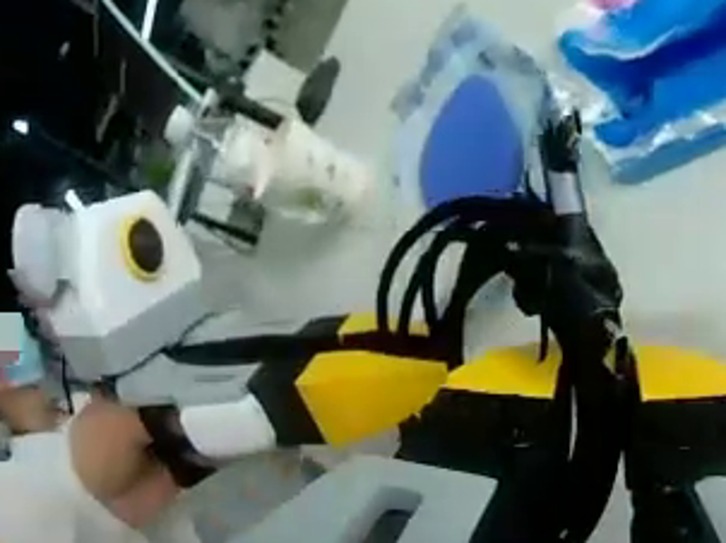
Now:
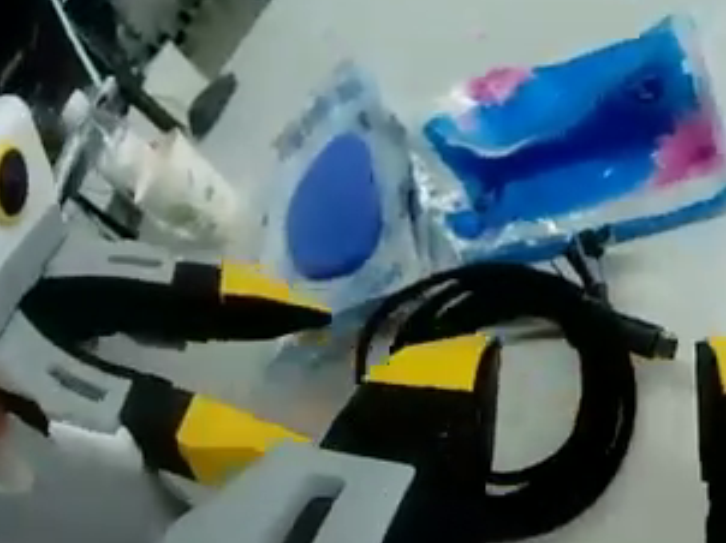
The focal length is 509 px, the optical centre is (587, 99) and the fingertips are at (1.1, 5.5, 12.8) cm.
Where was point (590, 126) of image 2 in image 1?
out of view
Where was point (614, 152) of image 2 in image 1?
out of view
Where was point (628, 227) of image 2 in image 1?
out of view
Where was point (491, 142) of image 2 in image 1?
[630, 45]
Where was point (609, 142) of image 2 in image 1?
out of view
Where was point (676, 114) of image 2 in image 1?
out of view
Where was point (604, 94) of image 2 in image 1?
out of view
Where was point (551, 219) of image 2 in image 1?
[706, 110]
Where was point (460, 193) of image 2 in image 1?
[605, 103]
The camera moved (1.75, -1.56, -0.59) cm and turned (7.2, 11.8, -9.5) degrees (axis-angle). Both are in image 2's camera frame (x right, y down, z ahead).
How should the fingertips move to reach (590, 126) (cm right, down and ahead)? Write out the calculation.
In image 1: out of view, so can't triangulate
Depth by eye ≈ 21.0 cm
Right of the camera = (x − centre x) × depth / focal length = (590 − 587) × 21.0 / 509 = 0.1 cm
Down from the camera = (y − centre y) × depth / focal length = (126 − 99) × 21.0 / 509 = 1.1 cm
From the fingertips = (right, down, depth) − fingertips = (0.1, 1.1, 21.0) − (1.1, 5.5, 12.8) = (-1.0, -4.4, 8.2) cm
Between the fingers? no
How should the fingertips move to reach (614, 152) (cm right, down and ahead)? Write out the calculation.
In image 1: out of view, so can't triangulate
Depth by eye ≈ 21.3 cm
Right of the camera = (x − centre x) × depth / focal length = (614 − 587) × 21.3 / 509 = 1.1 cm
Down from the camera = (y − centre y) × depth / focal length = (152 − 99) × 21.3 / 509 = 2.2 cm
From the fingertips = (right, down, depth) − fingertips = (1.1, 2.2, 21.3) − (1.1, 5.5, 12.8) = (0.0, -3.3, 8.5) cm
Between the fingers? no
